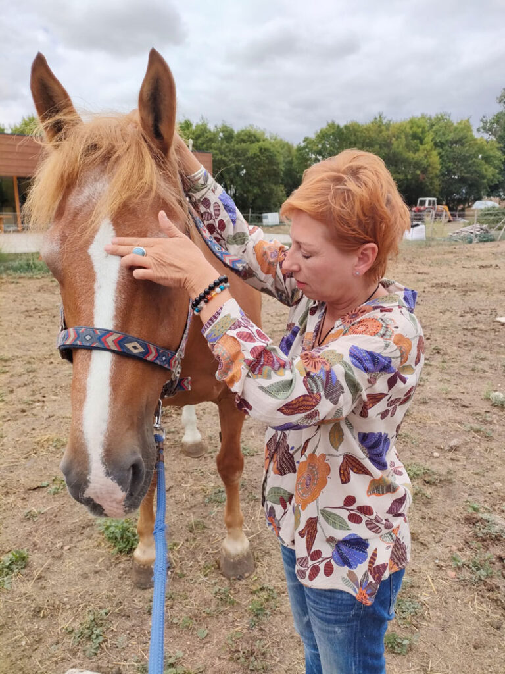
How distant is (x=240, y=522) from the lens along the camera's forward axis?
2.64 meters

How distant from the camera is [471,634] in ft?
6.93

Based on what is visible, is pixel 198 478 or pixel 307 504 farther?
pixel 198 478

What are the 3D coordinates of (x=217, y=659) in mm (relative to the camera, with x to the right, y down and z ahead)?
(-165, 1537, 2027)

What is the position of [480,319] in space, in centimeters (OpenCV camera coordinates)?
(368, -28, 685)

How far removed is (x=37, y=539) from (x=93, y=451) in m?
2.19

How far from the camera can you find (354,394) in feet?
3.43

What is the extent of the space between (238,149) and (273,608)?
32.5 m

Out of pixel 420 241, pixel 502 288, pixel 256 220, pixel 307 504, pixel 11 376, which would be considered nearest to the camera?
pixel 307 504

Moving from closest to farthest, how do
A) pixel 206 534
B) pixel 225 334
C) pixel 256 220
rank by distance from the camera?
pixel 225 334, pixel 206 534, pixel 256 220

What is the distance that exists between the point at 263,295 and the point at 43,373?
5.15 metres

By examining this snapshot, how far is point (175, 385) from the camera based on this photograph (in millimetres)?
1574

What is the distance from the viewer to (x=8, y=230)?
1206cm

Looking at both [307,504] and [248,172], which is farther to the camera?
[248,172]

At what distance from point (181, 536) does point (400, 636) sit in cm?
141

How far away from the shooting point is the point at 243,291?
8.05ft

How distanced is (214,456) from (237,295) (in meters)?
1.85

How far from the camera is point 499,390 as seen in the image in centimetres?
447

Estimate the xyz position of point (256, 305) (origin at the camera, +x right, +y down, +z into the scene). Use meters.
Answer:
(0.02, -0.20, 2.70)

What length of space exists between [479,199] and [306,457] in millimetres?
56673

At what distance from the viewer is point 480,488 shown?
3.10 m

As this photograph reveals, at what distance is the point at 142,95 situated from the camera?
53.6 inches

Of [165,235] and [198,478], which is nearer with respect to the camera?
[165,235]
